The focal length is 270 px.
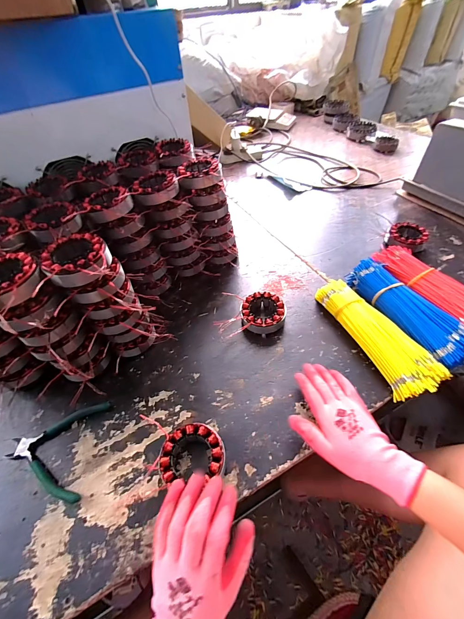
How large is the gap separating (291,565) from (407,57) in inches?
99.32

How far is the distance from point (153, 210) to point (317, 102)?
4.355 ft

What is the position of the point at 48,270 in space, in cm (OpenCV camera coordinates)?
(-23.8, -5.1, 34.6)

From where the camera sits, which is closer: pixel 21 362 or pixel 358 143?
pixel 21 362

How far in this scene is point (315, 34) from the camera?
130.4cm

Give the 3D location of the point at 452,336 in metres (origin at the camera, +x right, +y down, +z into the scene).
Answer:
(0.361, 0.043, 0.456)

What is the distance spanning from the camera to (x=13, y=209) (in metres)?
0.488

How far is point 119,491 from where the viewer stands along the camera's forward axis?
1.224 feet

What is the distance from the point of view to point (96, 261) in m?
0.361

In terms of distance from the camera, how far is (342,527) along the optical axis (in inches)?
30.38

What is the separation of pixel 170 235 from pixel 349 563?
3.050 feet

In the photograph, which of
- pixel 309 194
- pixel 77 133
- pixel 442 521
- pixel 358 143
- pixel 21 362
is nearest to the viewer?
pixel 442 521

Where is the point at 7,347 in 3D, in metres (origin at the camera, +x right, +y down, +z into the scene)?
(-0.356, 0.059, 0.424)

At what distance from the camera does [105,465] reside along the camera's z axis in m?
0.396

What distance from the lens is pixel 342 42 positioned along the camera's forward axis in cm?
133.4

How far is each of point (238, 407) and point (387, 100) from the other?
7.268ft

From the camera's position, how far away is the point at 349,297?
1.712ft

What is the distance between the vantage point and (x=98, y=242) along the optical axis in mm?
376

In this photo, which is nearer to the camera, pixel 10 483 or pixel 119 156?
pixel 10 483

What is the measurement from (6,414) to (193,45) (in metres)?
1.688

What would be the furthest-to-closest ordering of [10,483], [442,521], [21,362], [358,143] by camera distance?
[358,143] > [21,362] > [10,483] > [442,521]

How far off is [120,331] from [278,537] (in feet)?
2.395

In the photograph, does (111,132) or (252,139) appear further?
(252,139)
